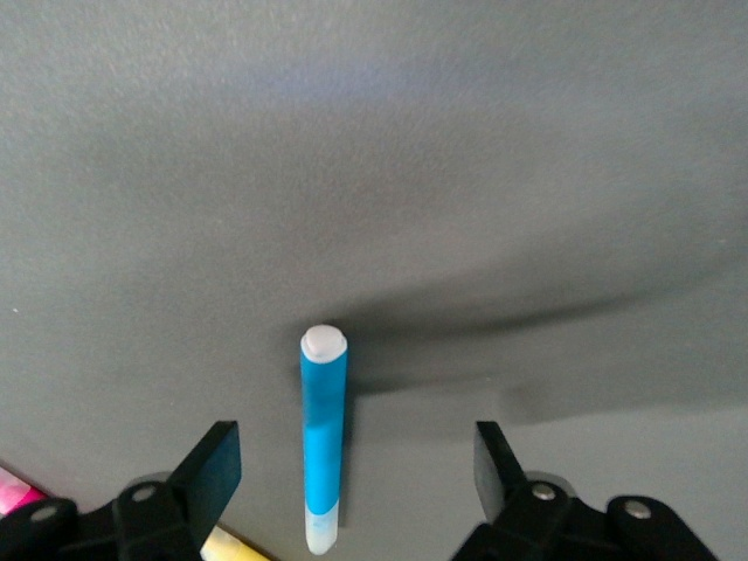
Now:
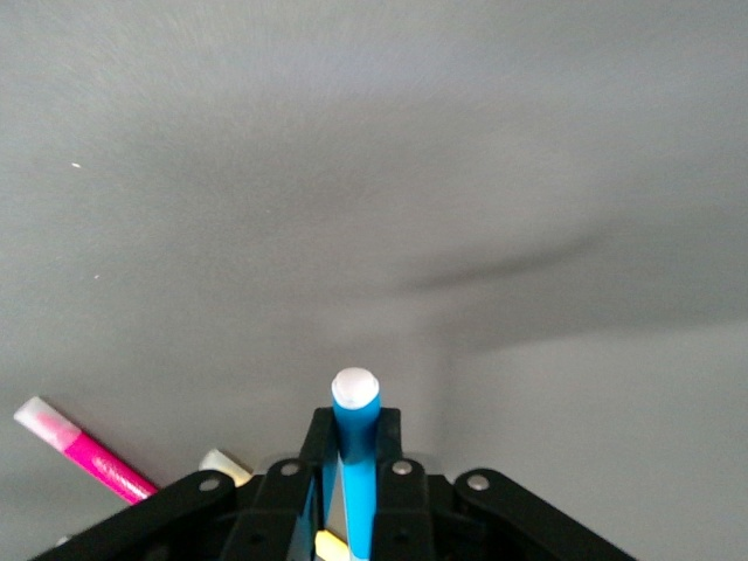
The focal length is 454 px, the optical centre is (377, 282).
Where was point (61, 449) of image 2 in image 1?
[4, 512]
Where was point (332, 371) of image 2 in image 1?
hidden
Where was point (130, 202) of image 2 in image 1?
[39, 213]
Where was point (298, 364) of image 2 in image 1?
[280, 415]
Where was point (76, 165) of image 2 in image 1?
out of view
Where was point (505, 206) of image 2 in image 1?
[560, 205]
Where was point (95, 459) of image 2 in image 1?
hidden
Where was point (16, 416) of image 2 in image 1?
out of view
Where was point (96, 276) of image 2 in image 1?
[14, 309]
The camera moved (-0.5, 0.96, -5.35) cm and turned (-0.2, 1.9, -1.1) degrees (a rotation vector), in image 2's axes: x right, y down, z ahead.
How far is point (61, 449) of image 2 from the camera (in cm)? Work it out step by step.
Same point in image 1: (4, 512)
Lens distortion: small
Without the rotation = (4, 512) rotated by (0.2, -1.9, 1.1) degrees = (-26, 509)
Disparity in x = -26 - 61 = -87 px
Pixels from centre = -26 - 377 = -403 px
Depth = (focal length · move right - pixels from centre · move ahead) / disparity = (454 · (-0.5) - (-403) · (-5.35)) / (-87) = (-227 - 2156.05) / (-87) = -2383.05 / (-87) = 27.4 cm
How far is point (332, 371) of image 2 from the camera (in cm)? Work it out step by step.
Same point in image 1: hidden, so can't triangulate
Depth ≈ 22.8 cm
